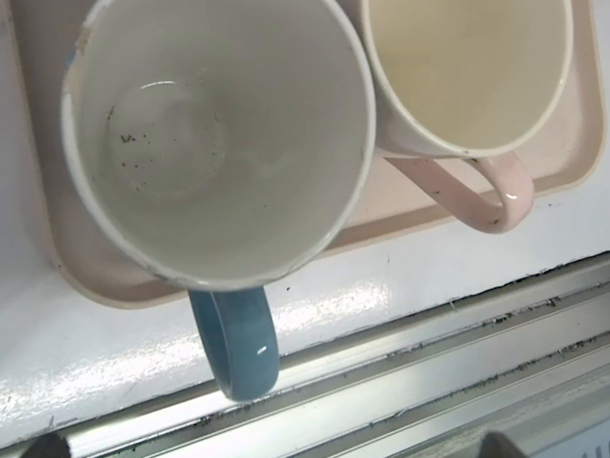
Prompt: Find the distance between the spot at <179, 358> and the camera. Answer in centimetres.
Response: approx. 23.5 centimetres

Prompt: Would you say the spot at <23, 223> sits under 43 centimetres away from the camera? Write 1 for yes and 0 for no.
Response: 1

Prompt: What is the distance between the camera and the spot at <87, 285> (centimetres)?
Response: approx. 21.3 centimetres

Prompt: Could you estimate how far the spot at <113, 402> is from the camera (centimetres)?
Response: approx. 22.6 centimetres

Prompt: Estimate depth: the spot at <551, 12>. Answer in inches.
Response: approx. 6.9 inches

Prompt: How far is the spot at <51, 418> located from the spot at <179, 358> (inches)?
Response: approx. 2.1 inches

